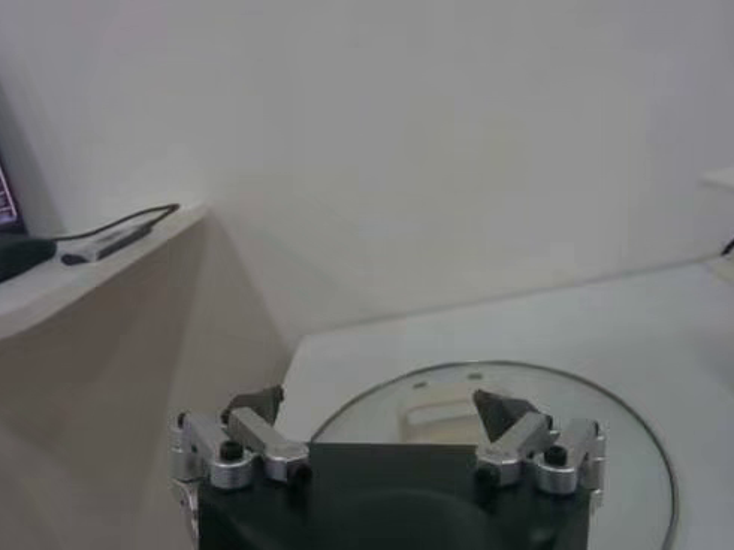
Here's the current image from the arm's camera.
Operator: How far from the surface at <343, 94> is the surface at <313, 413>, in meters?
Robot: 0.355
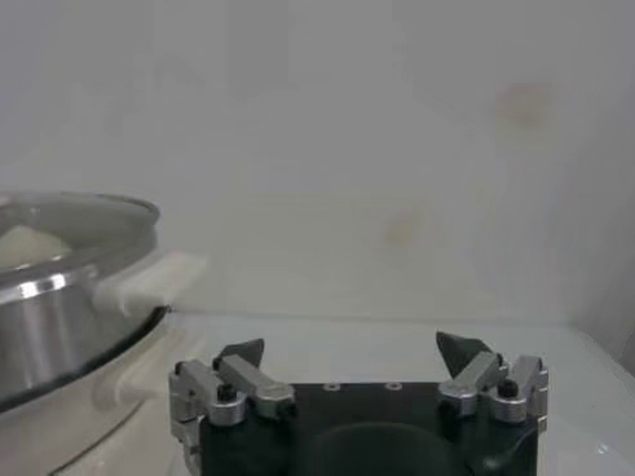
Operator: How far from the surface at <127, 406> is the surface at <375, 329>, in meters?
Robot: 0.395
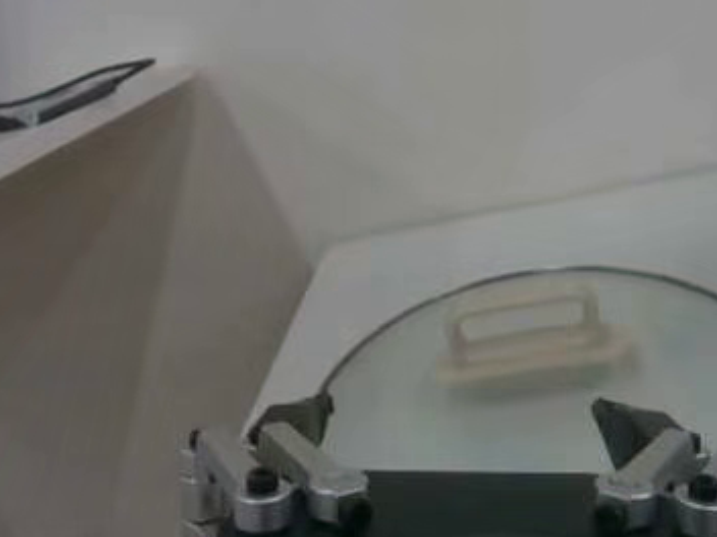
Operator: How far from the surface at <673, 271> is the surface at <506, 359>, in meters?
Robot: 0.180
